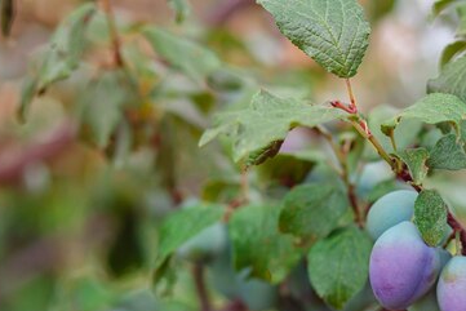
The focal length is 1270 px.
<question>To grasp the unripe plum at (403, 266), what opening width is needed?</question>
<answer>About 1.2 inches.</answer>
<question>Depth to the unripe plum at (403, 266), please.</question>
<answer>Approximately 22.2 inches.</answer>
